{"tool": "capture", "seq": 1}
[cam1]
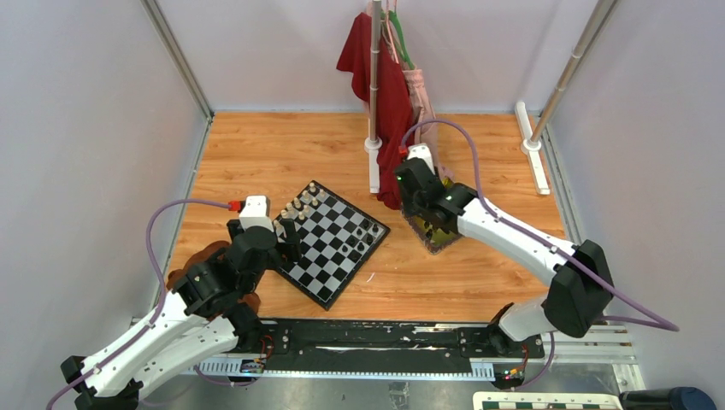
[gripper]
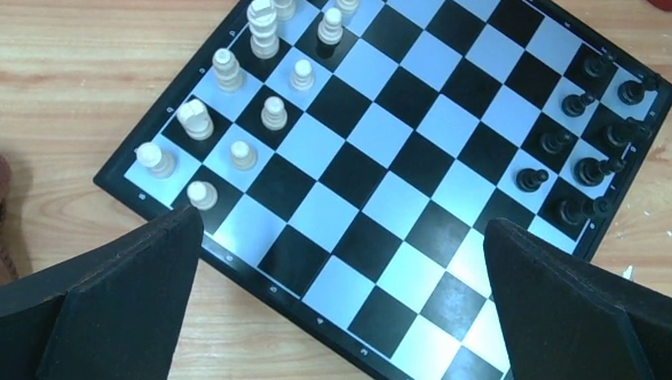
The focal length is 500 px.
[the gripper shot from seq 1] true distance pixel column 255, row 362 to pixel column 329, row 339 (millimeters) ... 48
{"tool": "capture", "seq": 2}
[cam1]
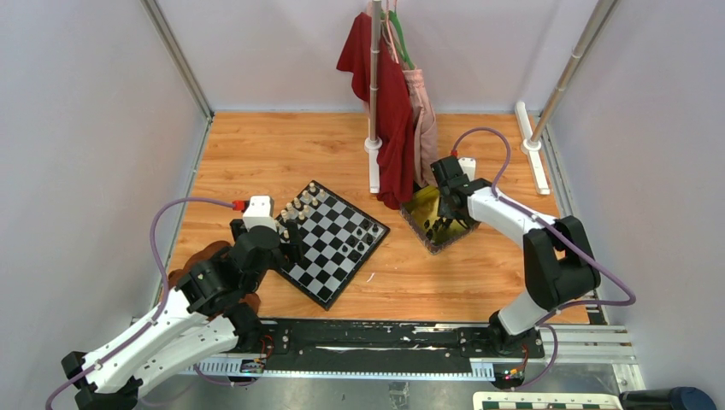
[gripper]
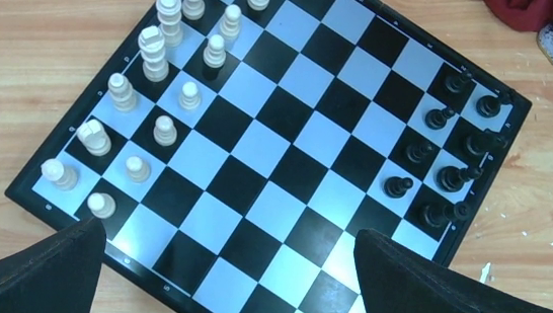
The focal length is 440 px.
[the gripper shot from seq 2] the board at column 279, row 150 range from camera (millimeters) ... 313
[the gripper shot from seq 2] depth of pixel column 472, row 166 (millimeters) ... 341
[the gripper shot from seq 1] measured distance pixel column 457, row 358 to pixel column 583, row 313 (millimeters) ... 228
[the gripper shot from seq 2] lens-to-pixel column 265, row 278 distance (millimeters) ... 291
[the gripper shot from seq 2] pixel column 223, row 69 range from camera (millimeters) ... 318
